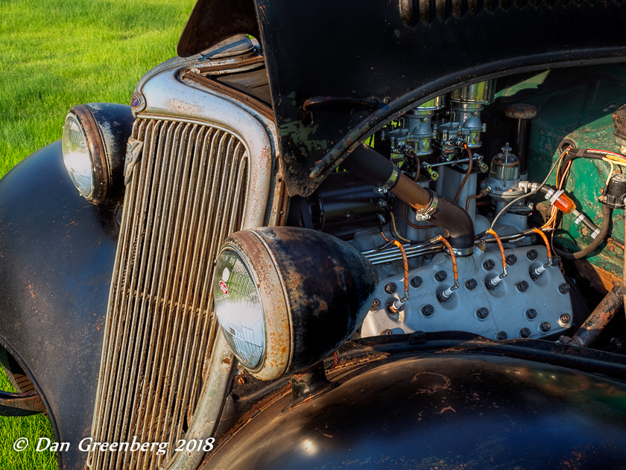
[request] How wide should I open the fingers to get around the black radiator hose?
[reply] 0.04 m, roughly.
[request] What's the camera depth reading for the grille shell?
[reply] 1.51 m from the camera.
